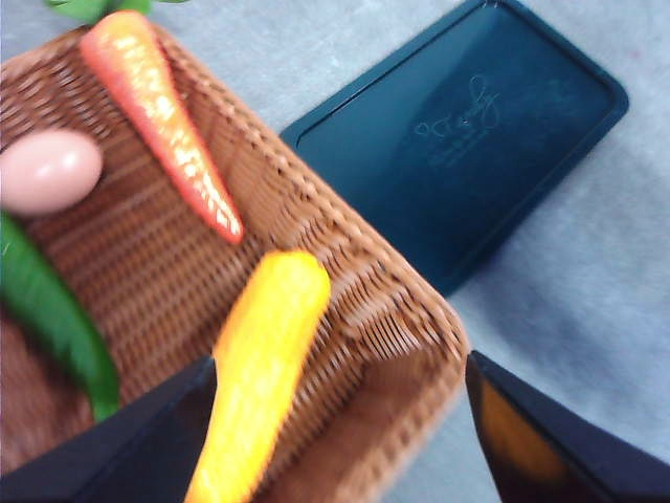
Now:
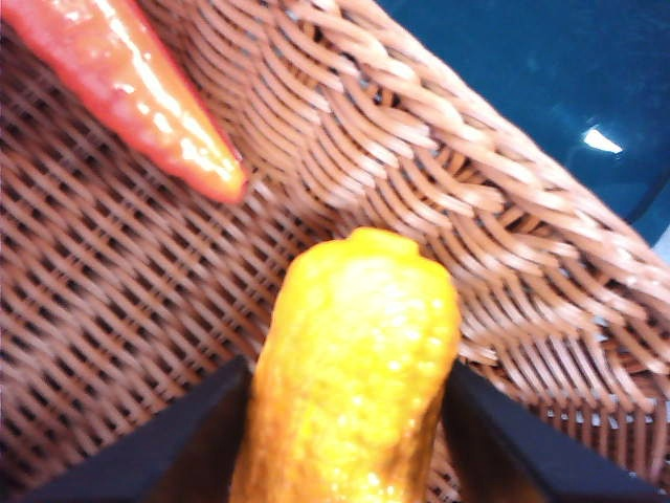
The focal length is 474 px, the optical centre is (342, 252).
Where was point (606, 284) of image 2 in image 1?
[391, 278]
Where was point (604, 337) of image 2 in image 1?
[397, 309]
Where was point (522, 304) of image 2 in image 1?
[366, 298]
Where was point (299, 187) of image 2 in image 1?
[269, 240]
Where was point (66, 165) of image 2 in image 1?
[162, 221]
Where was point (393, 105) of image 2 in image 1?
[306, 200]
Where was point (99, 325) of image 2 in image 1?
[162, 296]
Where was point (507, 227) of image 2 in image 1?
[353, 255]
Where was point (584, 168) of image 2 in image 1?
[425, 251]
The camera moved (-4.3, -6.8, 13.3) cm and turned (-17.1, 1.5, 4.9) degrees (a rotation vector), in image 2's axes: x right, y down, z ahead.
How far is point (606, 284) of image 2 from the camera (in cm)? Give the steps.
Same point in image 1: (391, 278)
Lens distortion: small
With the camera's turn undone = (391, 278) rotated by (17.1, -1.5, -4.9) degrees = (376, 131)
Parallax in x = 376 - 606 = -230 px
Pixels from centre = 376 - 342 = 34 px
Depth = (focal length · move right - pixels from centre · move ahead) / parallax = (474 · (-4.3) - 34 · 13.3) / (-230) = (-2038.2 - 452.2) / (-230) = -2490.4 / (-230) = 10.8 cm
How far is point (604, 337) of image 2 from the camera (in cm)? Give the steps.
Same point in image 1: (397, 309)
Lens distortion: small
With the camera's turn undone = (397, 309) rotated by (17.1, -1.5, -4.9) degrees = (383, 162)
Parallax in x = 383 - 604 = -221 px
Pixels from centre = 383 - 342 = 41 px
Depth = (focal length · move right - pixels from centre · move ahead) / parallax = (474 · (-4.3) - 41 · 13.3) / (-221) = (-2038.2 - 545.3) / (-221) = -2583.5 / (-221) = 11.7 cm
